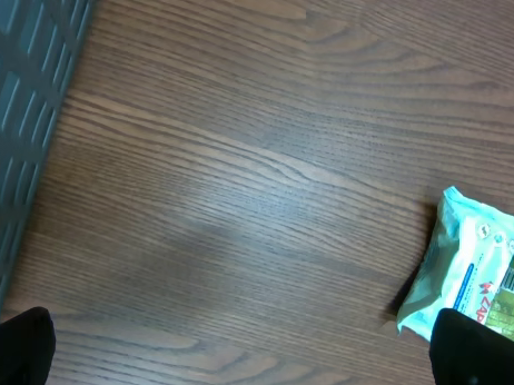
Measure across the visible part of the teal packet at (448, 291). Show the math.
True size ≈ 11.8 cm
Opposite edges: (427, 339), (487, 205)
Size in the image = √((487 - 427)² + (339 - 205)²) = 147 px
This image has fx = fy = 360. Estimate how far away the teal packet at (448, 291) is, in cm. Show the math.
Distance from the camera = focal length · true size / size in the image = 360 · 11.8 / 147 = 28.9 cm
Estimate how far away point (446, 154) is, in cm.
31.4
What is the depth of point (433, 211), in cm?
31.2
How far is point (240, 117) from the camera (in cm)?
29.2
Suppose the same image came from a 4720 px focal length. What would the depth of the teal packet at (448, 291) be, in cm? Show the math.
Distance from the camera = focal length · true size / size in the image = 4720 · 11.8 / 147 = 378.9 cm
